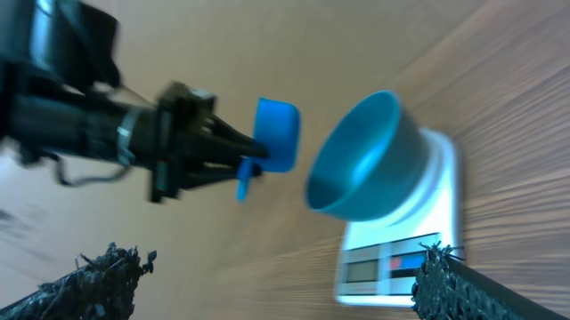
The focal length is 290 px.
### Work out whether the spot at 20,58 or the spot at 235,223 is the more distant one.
the spot at 235,223

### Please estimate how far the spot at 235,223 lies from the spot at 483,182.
~86.1 cm

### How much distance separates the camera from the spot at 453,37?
~47.4 cm

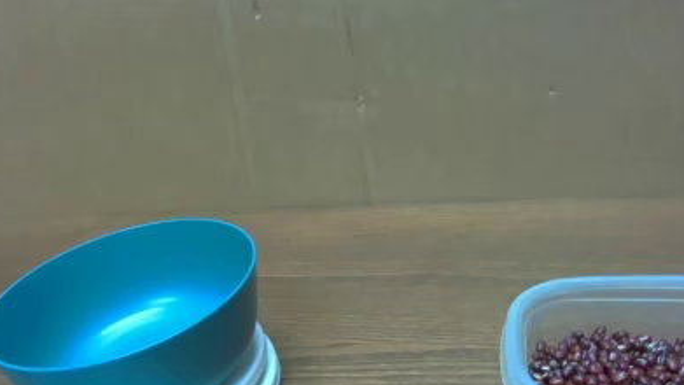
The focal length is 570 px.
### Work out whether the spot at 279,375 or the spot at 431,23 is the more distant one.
the spot at 431,23

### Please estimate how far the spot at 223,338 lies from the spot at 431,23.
~39.6 cm

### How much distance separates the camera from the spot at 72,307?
~39.7 cm

